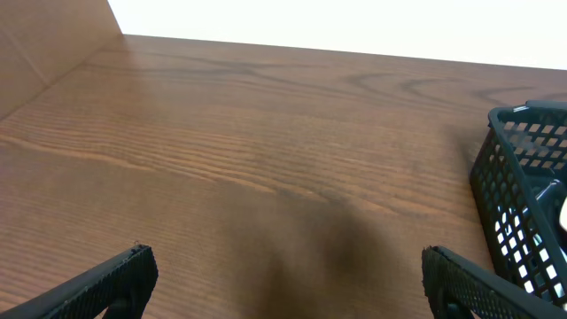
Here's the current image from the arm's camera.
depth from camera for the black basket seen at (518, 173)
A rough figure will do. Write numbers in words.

Twenty-four centimetres.

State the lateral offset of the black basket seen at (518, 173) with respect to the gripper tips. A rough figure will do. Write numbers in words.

Right by nineteen centimetres.

